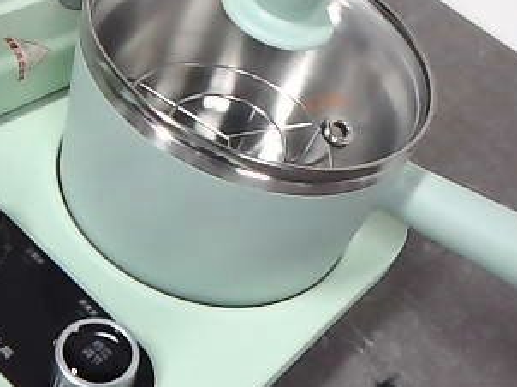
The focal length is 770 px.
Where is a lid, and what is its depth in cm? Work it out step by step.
Location: (249, 57)
Opposite edges: (84, 49), (429, 76)
Size in pixels = sqrt((429 - 84)^2 + (76 - 49)^2) = 346 px
Physical size: about 15.2 cm
Depth = focal length * physical size / size in pixels = 770 * 15.2 / 346 = 33.8 cm
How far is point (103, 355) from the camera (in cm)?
30.0
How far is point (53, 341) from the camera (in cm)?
31.2
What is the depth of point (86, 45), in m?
0.304
